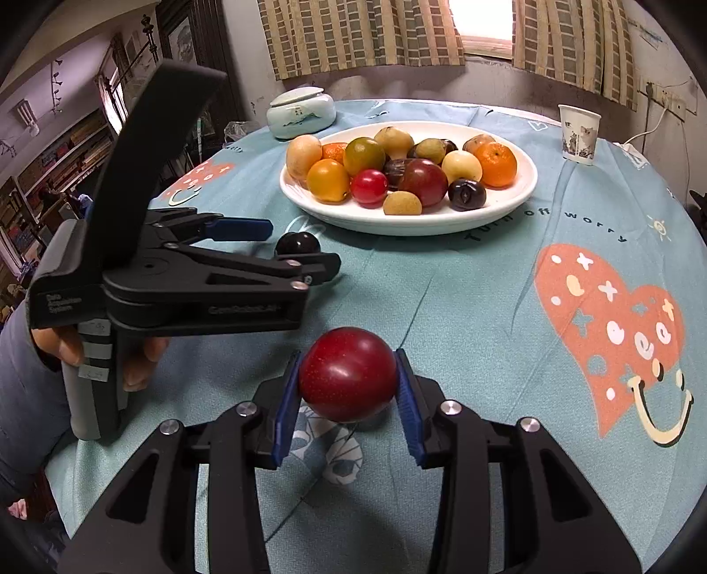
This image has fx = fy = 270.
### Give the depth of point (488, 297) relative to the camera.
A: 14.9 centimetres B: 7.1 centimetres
A

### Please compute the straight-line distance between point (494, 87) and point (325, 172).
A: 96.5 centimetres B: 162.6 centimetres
A

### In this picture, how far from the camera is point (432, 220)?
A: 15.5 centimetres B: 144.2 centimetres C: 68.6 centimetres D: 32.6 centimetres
A

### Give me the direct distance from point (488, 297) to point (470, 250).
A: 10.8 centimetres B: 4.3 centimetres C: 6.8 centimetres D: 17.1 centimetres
B

